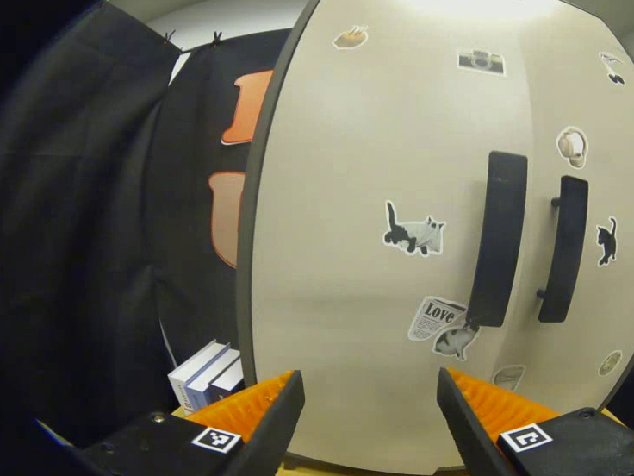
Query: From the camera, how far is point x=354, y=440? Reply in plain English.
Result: Point x=354, y=440 lies at roughly 26.1 centimetres from the camera.
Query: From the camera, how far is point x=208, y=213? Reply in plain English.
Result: As far as I can tell, point x=208, y=213 is 79.4 centimetres from the camera.
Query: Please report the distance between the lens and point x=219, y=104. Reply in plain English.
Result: Point x=219, y=104 lies at roughly 78.6 centimetres from the camera.
